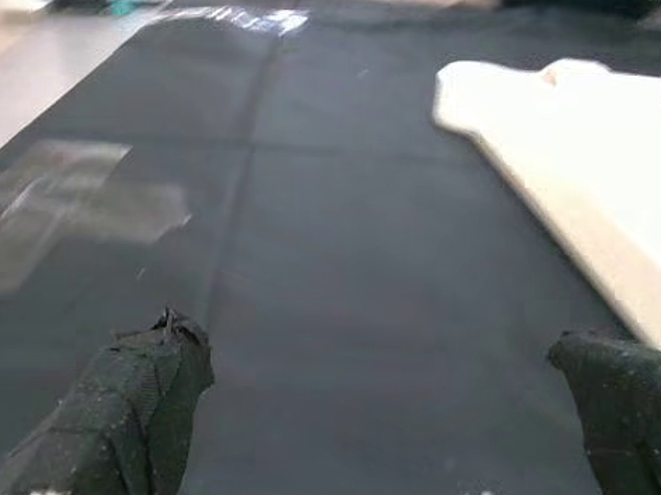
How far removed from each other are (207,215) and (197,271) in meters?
0.05

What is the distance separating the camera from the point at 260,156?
1.149 ft

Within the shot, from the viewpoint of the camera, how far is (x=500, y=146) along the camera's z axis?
1.210ft

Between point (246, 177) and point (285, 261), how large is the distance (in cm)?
8.4

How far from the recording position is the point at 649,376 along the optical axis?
7.6 centimetres

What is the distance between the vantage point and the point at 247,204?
0.30 m

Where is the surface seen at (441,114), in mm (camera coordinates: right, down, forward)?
(81, -96, 419)

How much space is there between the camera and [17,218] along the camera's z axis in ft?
0.89

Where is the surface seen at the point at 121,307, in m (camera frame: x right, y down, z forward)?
(-0.080, 0.023, 0.224)

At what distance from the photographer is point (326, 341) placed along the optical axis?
0.719 feet

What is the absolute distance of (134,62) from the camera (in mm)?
476

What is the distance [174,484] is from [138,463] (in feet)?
0.05

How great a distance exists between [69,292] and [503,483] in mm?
175

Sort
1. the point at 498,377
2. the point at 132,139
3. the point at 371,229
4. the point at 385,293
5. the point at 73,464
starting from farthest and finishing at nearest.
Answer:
the point at 132,139, the point at 371,229, the point at 385,293, the point at 498,377, the point at 73,464

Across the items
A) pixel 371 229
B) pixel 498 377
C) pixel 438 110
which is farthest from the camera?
pixel 438 110

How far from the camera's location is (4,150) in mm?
327

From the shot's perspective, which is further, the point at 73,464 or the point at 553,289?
the point at 553,289

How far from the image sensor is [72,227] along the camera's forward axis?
0.877 ft

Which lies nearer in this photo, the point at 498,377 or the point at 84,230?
the point at 498,377

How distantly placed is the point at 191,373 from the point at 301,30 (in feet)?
1.86

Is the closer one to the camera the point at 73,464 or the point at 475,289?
the point at 73,464

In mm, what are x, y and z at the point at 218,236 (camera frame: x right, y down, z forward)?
(-52, -5, 271)

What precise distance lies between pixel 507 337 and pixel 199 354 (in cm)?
16.0
